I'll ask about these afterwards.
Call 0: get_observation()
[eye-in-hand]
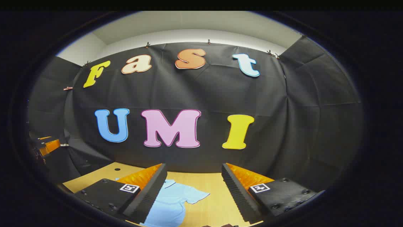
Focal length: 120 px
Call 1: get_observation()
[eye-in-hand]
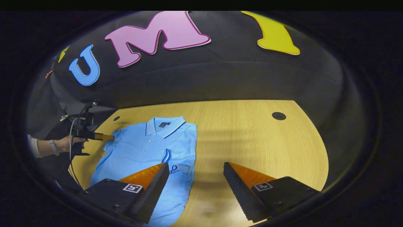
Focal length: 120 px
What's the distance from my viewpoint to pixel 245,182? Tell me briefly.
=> It's 8.3 cm away.
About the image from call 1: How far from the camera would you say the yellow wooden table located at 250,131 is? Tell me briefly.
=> Approximately 34.6 cm.
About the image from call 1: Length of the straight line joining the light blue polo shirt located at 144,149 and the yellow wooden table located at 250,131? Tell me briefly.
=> It's about 37.0 cm.
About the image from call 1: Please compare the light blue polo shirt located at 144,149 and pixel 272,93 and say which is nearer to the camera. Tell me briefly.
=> The light blue polo shirt located at 144,149 is in front.
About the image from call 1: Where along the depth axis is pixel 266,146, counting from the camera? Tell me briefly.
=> The depth is 28.3 cm.
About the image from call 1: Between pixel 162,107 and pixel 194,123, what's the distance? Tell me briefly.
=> It's about 25.7 cm.
